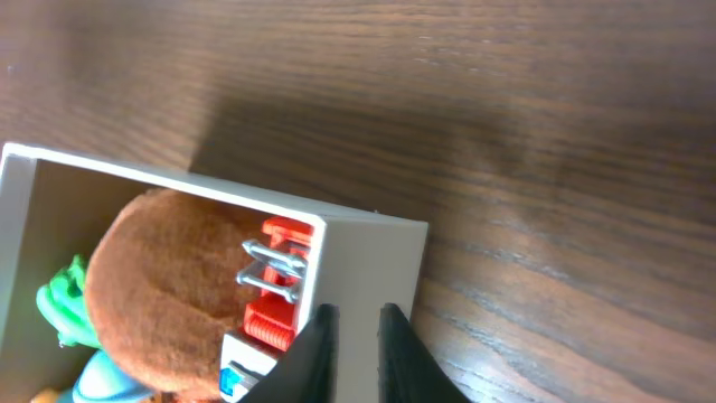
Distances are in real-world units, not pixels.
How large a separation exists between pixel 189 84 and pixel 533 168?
239 mm

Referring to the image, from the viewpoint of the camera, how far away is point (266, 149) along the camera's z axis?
0.23 m

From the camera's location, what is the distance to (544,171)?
16.1cm

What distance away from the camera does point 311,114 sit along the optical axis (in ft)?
0.71

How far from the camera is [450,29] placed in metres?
0.18

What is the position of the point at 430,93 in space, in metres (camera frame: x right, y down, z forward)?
(0.039, -0.055, 0.186)

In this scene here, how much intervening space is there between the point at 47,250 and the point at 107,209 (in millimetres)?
35

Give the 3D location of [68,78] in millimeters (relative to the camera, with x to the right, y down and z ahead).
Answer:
(-276, -117, 346)

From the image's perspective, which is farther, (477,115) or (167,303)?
(477,115)

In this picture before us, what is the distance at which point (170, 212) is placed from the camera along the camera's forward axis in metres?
0.16

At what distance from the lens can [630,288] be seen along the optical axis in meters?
0.14

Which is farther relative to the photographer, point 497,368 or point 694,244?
point 497,368

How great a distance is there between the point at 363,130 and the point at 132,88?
220 millimetres

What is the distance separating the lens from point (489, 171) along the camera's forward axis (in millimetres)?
171

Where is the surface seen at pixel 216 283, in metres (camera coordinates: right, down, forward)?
(-0.059, 0.036, 0.154)

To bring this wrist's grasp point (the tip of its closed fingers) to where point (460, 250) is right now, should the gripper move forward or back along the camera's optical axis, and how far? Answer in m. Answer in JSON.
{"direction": "forward", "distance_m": 0.079}

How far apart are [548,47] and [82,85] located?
385mm

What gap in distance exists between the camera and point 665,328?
0.453 feet

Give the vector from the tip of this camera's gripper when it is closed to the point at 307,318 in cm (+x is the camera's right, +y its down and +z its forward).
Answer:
(-1.3, -0.3, 0.3)

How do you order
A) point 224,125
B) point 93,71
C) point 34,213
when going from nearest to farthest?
point 34,213 < point 224,125 < point 93,71

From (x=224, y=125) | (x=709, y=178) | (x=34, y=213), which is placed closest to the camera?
(x=709, y=178)

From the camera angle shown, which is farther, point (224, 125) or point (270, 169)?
point (224, 125)

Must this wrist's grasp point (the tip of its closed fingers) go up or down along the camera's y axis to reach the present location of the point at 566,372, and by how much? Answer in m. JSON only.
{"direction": "down", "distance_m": 0.038}

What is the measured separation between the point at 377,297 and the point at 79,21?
0.40 meters

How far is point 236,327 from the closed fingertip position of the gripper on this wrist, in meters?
0.08

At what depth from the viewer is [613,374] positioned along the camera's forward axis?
144 mm

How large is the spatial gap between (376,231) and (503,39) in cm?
11.7
